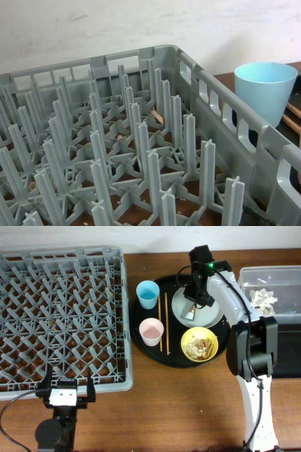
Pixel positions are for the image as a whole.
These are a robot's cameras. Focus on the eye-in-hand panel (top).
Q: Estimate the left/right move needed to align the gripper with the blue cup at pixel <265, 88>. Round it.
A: Right by 21 cm.
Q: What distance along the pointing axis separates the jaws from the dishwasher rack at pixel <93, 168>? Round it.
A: 13 cm.
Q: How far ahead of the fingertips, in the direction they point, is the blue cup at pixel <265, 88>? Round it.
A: 27 cm.
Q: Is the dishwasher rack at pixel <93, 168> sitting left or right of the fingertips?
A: Left.
